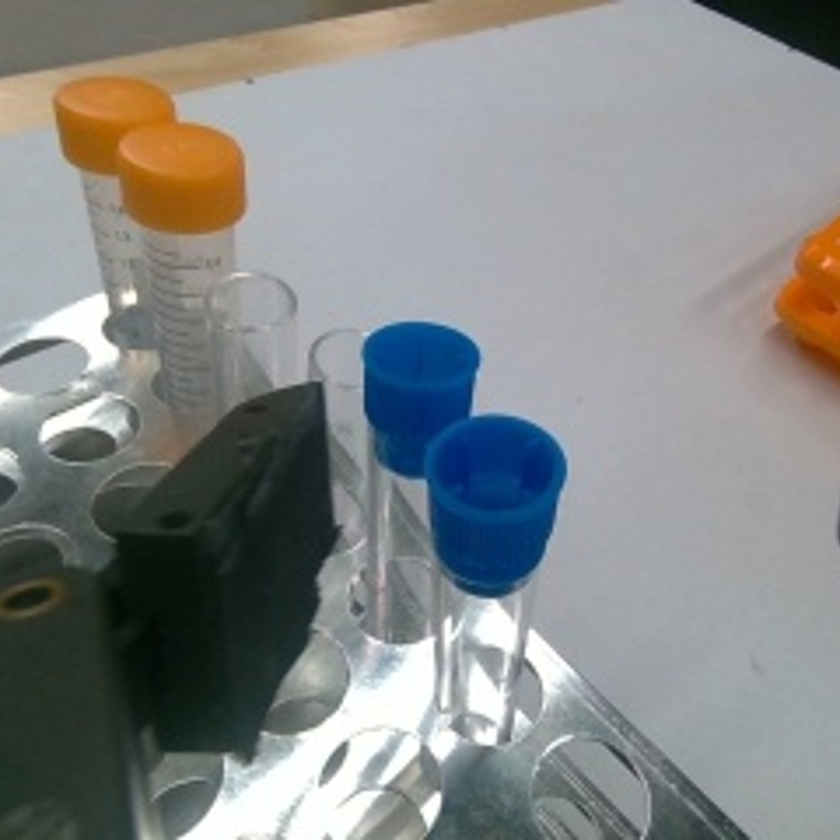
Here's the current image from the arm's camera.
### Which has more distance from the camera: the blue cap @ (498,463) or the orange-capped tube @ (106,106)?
the orange-capped tube

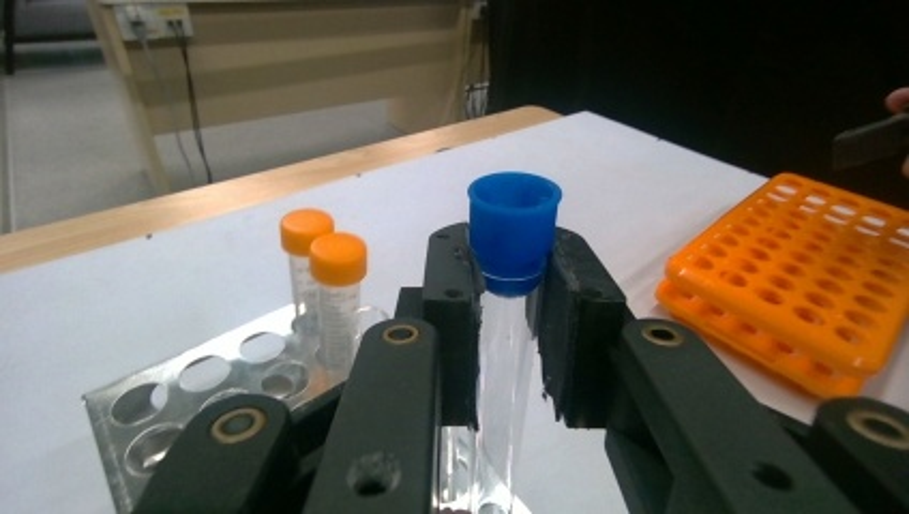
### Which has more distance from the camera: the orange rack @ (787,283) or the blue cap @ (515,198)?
the orange rack

